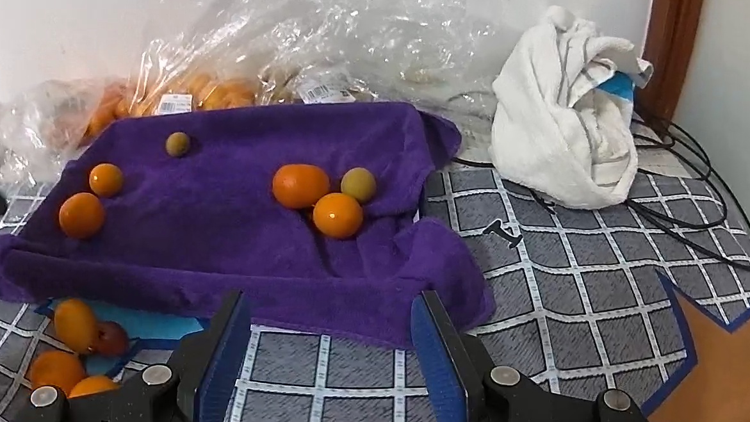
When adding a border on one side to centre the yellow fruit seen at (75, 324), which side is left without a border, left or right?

Right

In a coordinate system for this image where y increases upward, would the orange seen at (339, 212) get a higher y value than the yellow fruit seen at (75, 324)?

Yes

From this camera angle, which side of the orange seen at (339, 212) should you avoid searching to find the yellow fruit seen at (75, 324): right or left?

Right

